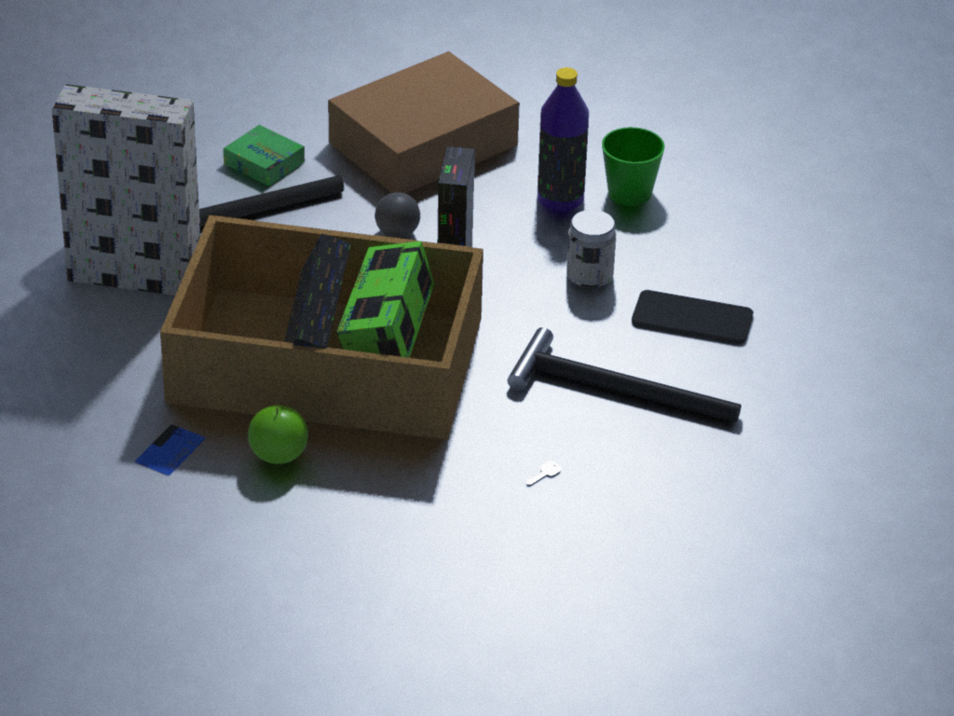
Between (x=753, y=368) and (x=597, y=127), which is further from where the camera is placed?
(x=597, y=127)

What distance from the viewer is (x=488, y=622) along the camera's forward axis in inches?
130.65

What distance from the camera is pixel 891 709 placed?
10.565 feet

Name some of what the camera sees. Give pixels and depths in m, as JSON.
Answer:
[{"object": "bottle", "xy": [563, 144], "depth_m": 3.901}, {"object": "card", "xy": [170, 449], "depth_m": 3.549}]

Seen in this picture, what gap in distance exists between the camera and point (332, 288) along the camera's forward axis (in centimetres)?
357.8

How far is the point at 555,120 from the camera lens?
3881mm

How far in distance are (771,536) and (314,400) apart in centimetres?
62.0

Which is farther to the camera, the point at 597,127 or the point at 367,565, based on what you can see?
the point at 597,127

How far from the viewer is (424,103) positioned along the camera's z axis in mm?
4041

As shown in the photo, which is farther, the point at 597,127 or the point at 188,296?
the point at 597,127

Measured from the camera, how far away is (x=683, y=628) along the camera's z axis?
10.882 feet

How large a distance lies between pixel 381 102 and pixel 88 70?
500 mm

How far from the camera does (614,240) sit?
12.457ft

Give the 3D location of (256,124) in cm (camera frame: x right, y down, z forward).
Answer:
(-33.2, -35.1, 412.7)

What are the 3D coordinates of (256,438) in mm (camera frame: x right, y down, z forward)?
(-281, 103, 3496)

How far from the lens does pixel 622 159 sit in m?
4.013

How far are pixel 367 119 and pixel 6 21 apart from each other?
27.31 inches

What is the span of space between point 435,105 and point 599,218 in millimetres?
375
